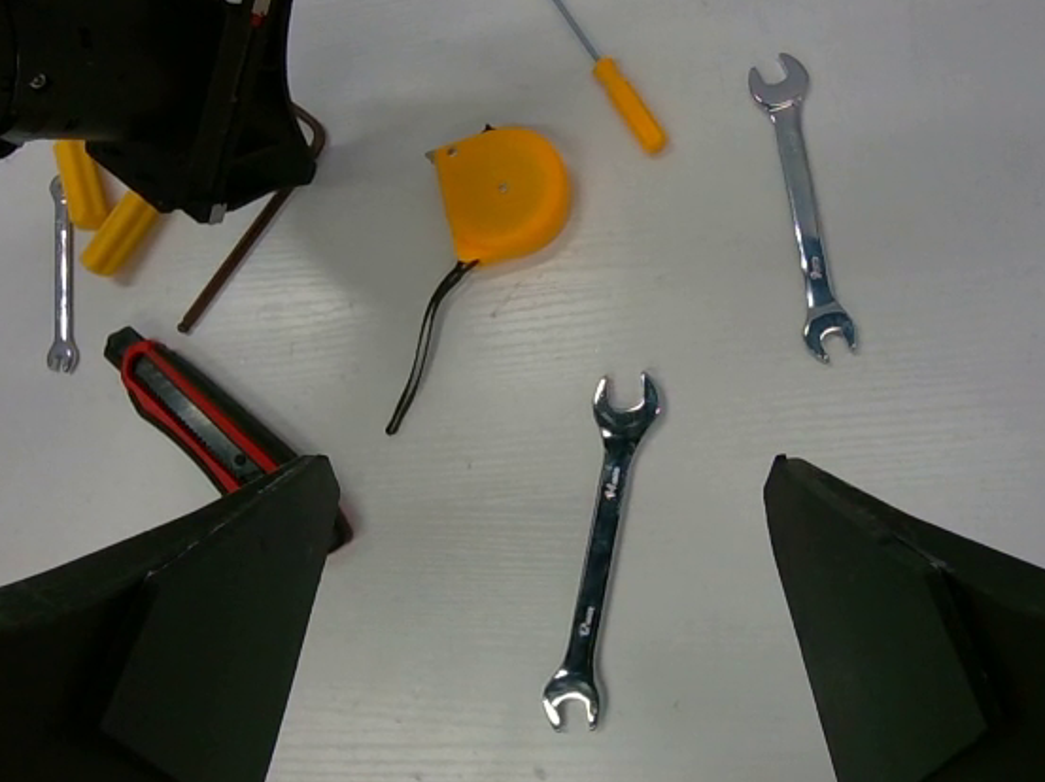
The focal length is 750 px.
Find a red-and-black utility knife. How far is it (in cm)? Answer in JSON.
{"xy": [184, 412], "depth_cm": 34.7}
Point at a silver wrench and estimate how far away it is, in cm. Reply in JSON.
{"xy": [601, 554], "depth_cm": 30.8}
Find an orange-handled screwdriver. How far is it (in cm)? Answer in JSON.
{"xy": [615, 84], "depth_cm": 33.2}
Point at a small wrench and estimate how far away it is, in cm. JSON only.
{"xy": [63, 280], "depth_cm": 39.0}
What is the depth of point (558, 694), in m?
0.30
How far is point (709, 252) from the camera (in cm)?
31.9
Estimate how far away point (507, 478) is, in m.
0.32
